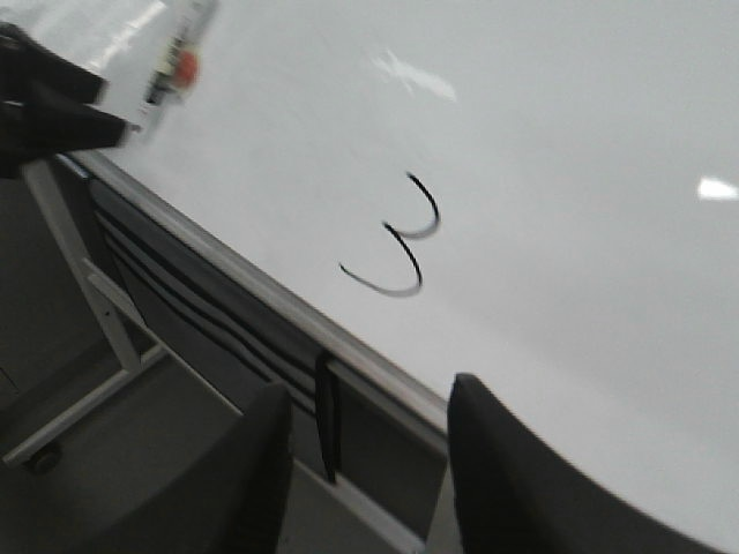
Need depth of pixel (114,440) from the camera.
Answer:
Somewhere near 119.1 centimeters.
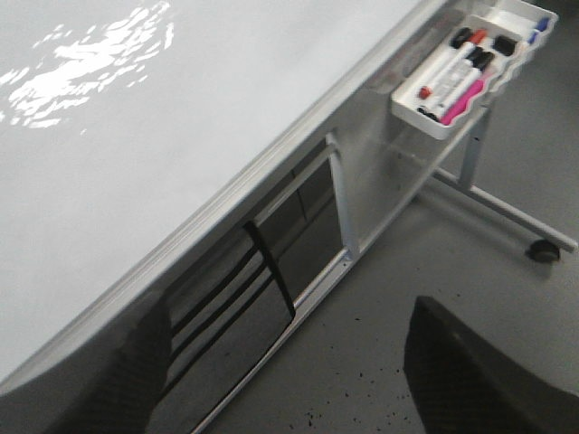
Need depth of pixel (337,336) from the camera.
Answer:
Somewhere near 109.1 centimeters.
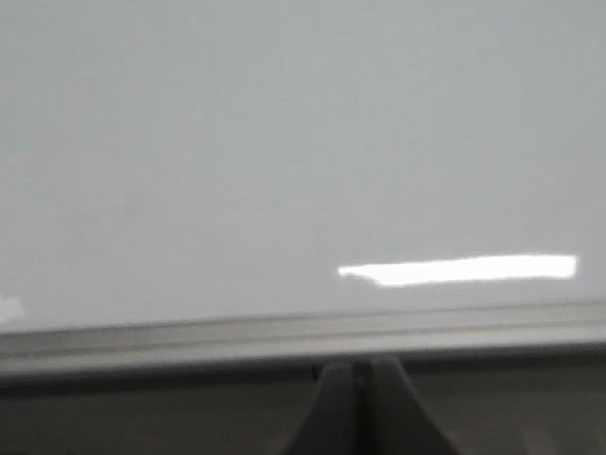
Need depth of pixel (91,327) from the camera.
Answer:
Somewhere near 31.6 centimeters.
